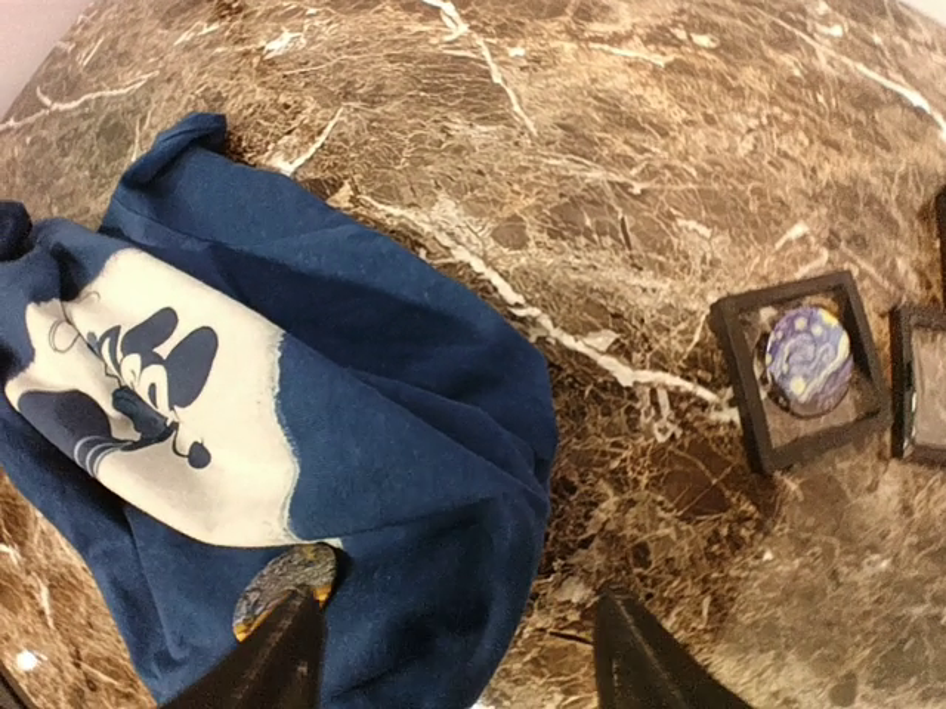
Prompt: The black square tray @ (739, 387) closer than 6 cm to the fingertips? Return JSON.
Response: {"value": false}

